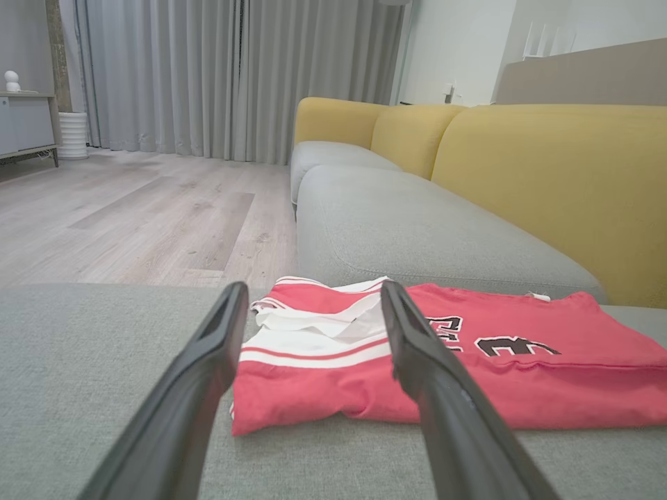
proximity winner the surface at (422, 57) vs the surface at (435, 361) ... The surface at (435, 361)
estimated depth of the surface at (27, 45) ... 2.29 metres
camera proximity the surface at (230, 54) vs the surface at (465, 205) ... The surface at (465, 205)
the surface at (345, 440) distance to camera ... 0.21 metres
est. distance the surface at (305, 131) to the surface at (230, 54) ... 1.25 metres
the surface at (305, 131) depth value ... 2.71 metres
